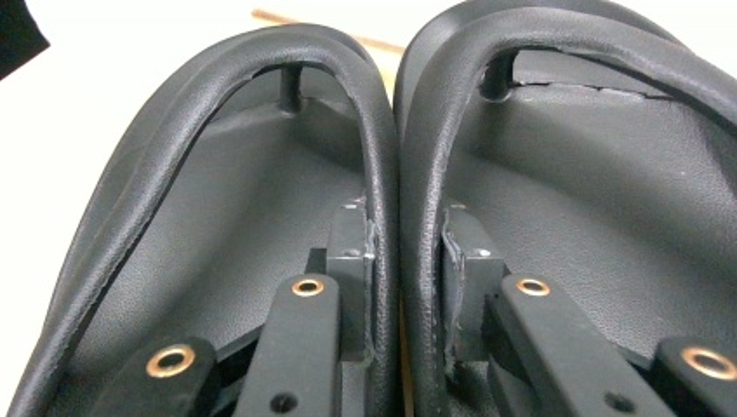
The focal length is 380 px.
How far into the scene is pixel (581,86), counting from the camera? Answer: 7.4 inches
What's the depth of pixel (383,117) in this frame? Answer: 5.2 inches
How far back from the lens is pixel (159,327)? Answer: 6.1 inches
